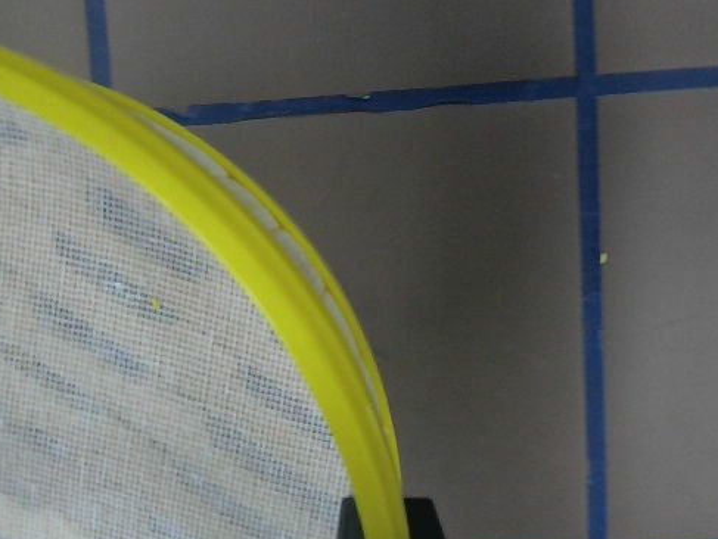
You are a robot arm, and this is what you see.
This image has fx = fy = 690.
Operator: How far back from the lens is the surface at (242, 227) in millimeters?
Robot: 122 mm.
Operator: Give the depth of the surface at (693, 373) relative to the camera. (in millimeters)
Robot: 350 mm.
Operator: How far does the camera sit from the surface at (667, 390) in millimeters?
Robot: 350 mm.
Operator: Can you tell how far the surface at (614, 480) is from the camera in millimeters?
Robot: 352 mm.
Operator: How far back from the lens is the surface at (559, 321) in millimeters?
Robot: 346 mm.
